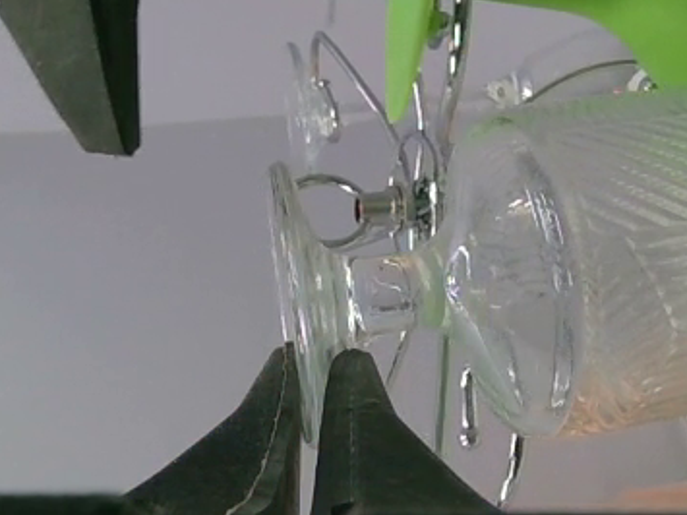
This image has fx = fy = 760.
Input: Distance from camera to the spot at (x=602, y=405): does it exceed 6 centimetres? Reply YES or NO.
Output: YES.
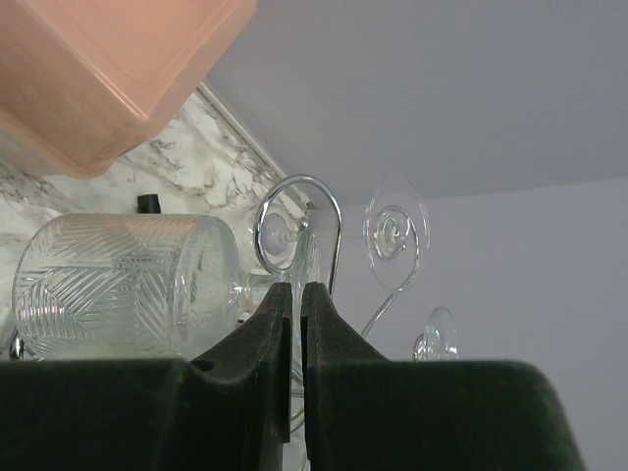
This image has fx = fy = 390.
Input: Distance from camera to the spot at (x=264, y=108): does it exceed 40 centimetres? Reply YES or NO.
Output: YES.
